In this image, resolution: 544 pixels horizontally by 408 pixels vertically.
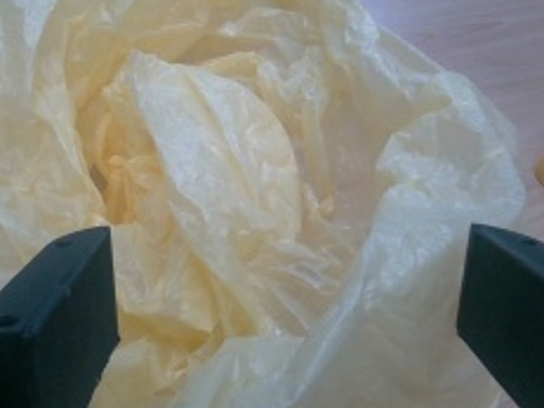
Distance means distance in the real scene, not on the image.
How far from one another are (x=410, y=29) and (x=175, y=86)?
0.298 meters

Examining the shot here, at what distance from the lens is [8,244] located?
14.7cm

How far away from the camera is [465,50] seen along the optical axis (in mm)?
403

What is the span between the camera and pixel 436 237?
107 mm

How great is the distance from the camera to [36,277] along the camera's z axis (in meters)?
0.074

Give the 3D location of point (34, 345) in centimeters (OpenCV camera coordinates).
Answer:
(-2.9, 1.7, 6.0)

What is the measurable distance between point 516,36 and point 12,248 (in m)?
0.420

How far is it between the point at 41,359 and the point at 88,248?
2.5 centimetres

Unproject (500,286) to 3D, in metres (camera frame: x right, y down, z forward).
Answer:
(0.039, 0.014, 0.091)

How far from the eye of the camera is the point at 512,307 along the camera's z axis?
0.087 meters

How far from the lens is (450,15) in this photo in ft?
1.453

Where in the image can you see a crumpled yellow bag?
(208,204)

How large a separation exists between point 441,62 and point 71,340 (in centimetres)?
37.2

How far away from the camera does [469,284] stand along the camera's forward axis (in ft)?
0.326

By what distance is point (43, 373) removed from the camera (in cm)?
6.2
